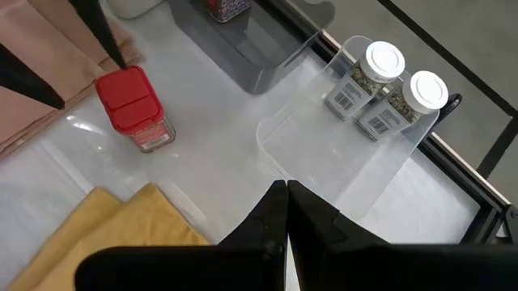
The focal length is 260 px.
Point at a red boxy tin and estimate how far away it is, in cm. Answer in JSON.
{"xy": [126, 93], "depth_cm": 25.1}
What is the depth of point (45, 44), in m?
0.321
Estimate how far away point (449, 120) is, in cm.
142.9
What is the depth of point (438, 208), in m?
0.359
